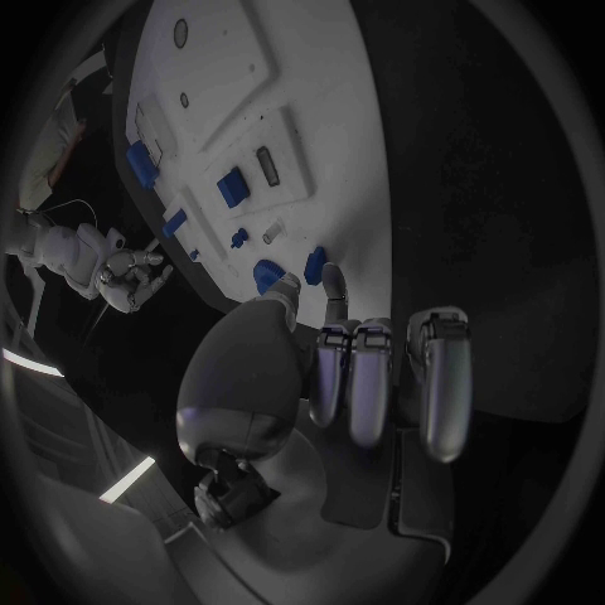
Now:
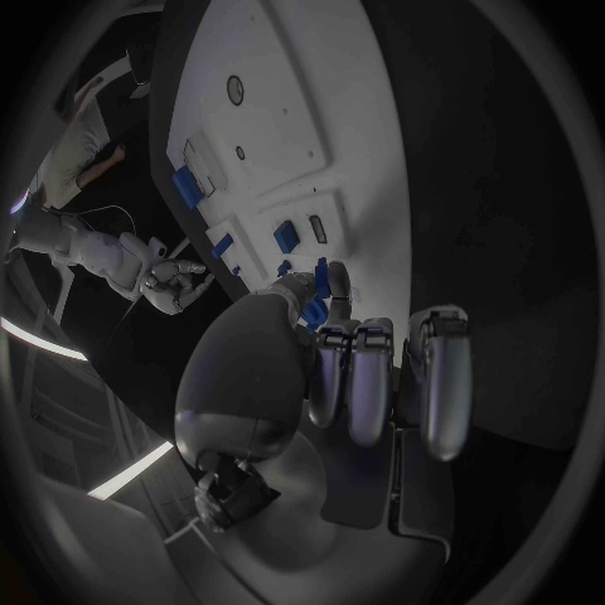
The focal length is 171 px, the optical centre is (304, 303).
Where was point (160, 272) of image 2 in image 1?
[115, 265]
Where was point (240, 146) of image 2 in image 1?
[184, 93]
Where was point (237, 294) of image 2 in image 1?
[202, 287]
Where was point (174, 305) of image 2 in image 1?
[129, 302]
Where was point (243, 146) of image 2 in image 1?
[187, 92]
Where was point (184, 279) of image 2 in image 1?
[141, 272]
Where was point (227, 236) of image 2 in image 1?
[180, 211]
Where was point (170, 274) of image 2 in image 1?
[126, 266]
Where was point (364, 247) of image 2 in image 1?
[327, 180]
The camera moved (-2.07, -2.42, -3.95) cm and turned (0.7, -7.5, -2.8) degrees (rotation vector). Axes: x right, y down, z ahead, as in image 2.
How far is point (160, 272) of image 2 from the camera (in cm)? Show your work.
Same point in image 1: (115, 265)
Lens distortion: too large to triangulate
Depth by eye ≈ 30.5 cm
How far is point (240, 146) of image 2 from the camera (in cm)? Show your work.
Same point in image 1: (184, 93)
Lens distortion: too large to triangulate
Depth by eye ≈ 13.1 cm
